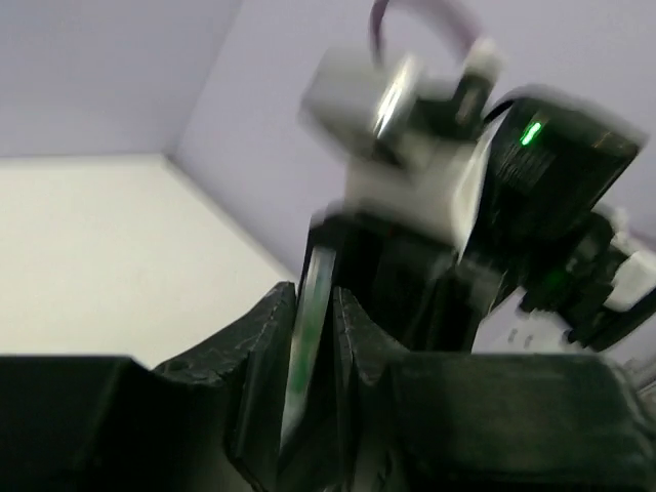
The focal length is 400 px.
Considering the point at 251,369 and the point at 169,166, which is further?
the point at 169,166

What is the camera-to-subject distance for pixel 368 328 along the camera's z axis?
100 mm

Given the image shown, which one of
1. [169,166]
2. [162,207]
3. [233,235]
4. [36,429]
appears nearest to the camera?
[36,429]

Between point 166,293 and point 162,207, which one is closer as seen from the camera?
point 166,293

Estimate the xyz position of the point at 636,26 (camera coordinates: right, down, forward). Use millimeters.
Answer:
(431, -313, 559)

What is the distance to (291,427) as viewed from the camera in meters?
0.149

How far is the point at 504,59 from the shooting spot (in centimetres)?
63.6

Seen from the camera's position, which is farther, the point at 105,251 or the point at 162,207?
the point at 162,207

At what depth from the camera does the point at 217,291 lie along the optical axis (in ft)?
2.242

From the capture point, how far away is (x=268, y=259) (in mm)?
843

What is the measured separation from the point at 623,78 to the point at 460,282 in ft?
2.094

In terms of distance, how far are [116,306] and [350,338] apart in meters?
0.546

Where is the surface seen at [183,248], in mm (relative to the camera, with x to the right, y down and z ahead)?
(-259, -2, 722)

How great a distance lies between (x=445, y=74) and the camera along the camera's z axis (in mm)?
679

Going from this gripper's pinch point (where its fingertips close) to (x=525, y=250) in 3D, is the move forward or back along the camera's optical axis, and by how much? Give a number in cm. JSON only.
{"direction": "forward", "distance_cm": 5.2}

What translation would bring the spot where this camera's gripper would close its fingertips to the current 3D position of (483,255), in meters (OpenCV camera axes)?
(0.079, -0.014, 0.040)

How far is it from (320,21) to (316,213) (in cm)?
36.7

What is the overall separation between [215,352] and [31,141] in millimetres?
776

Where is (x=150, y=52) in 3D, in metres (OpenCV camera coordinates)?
(-0.323, -0.358, 0.725)

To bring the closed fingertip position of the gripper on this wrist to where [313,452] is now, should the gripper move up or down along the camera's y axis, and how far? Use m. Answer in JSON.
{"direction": "down", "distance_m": 0.054}

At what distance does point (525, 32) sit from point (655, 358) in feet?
1.829

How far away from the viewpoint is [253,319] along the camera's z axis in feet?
0.348

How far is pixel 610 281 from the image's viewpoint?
234mm

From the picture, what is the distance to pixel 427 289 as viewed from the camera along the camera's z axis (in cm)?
13.2

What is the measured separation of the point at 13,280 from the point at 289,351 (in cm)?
50.9

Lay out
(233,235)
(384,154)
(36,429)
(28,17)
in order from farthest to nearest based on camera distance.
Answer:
1. (233,235)
2. (28,17)
3. (384,154)
4. (36,429)

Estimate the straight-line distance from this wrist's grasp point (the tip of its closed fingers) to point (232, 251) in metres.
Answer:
0.672
